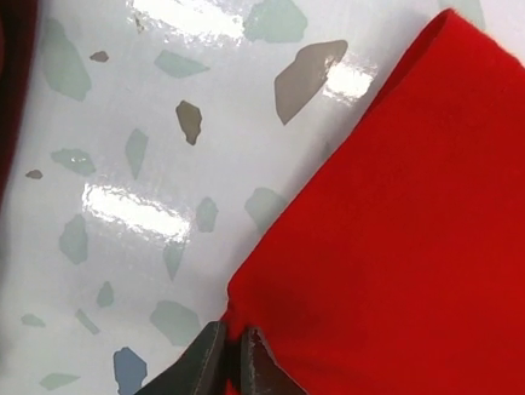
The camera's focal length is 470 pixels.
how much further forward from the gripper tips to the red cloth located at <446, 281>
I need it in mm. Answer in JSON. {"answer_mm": 16}
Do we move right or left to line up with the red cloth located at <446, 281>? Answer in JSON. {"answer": "right"}
